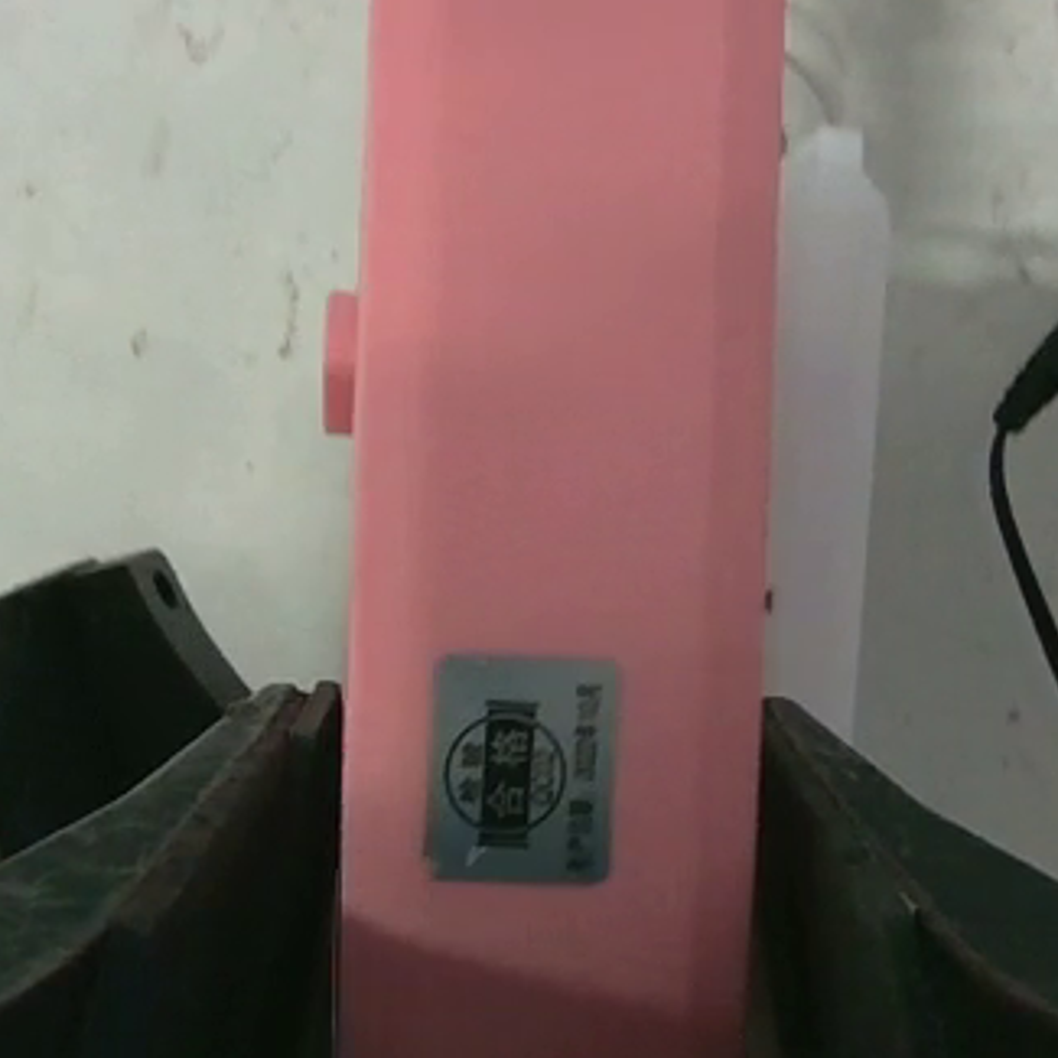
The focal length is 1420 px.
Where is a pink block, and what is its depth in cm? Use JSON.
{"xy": [548, 379], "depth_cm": 10.4}
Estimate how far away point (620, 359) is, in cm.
10.4
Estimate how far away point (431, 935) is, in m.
0.10
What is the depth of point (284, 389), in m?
0.33
